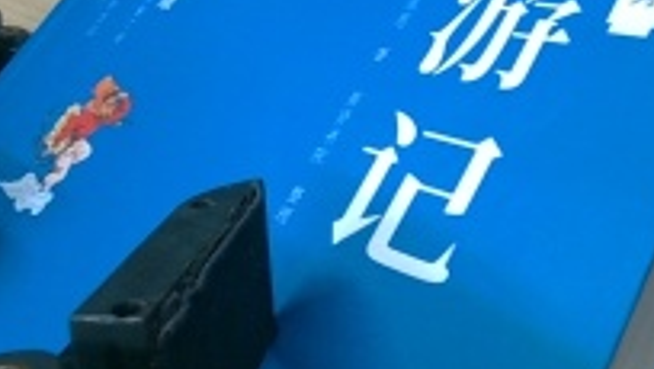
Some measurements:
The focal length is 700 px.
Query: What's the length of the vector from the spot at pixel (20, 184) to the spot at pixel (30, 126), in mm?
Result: Somewhere around 16 mm.
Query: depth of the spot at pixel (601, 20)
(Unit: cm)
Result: Estimated at 9 cm.
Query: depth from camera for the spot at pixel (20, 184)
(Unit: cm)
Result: It's 16 cm away.
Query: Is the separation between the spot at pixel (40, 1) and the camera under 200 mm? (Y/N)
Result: N
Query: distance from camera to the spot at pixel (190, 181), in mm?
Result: 116 mm.
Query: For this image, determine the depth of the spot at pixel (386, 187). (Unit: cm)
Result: 9 cm.
